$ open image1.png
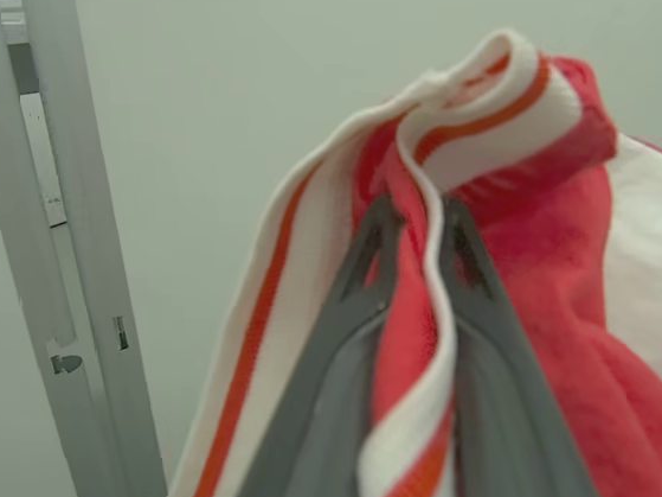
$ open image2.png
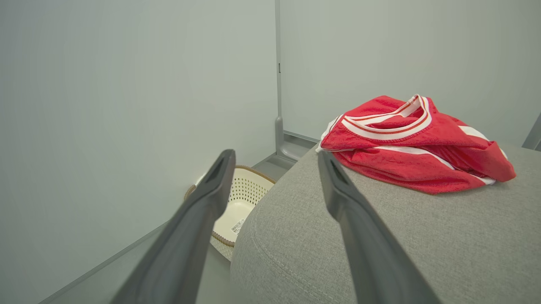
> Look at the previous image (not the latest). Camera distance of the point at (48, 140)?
approximately 48.1 cm
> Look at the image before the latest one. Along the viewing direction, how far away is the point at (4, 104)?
approximately 45.4 cm
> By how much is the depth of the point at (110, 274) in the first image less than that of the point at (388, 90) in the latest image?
22.5 cm
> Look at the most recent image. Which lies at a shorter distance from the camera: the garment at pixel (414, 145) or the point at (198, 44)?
the garment at pixel (414, 145)
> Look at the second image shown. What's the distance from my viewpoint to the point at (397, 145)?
approximately 31.2 cm
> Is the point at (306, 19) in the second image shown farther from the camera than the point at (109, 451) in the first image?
yes
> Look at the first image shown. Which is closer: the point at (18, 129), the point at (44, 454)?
the point at (18, 129)
